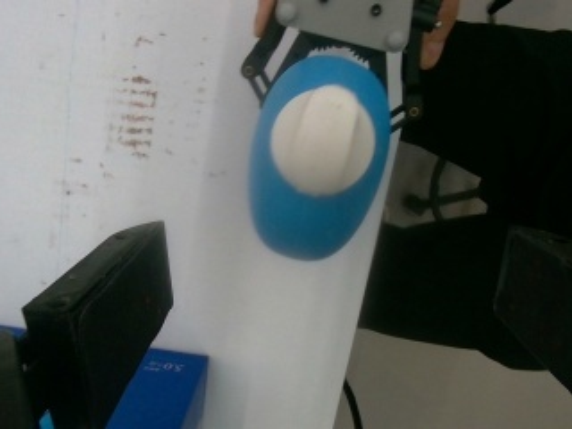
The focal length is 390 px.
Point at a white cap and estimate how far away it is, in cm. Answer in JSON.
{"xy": [329, 138], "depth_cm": 16.2}
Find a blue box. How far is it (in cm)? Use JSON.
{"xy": [152, 394], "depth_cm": 34.2}
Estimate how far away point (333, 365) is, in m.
0.426
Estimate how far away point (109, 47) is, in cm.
36.1
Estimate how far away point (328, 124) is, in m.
0.161
